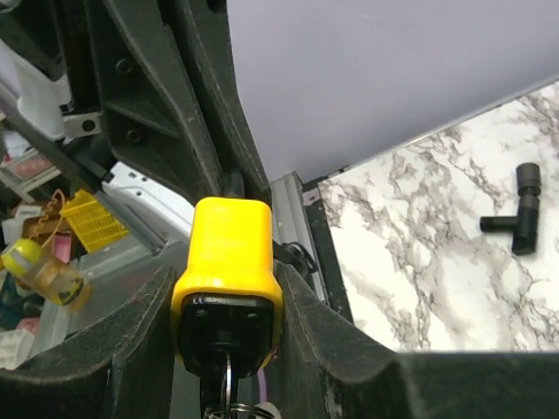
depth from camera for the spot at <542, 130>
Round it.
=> around 66 cm
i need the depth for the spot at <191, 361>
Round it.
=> around 11 cm
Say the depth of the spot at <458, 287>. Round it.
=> around 56 cm
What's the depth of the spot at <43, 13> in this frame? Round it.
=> around 27 cm
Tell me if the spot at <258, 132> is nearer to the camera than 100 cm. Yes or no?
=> yes
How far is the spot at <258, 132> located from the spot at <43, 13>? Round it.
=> around 51 cm
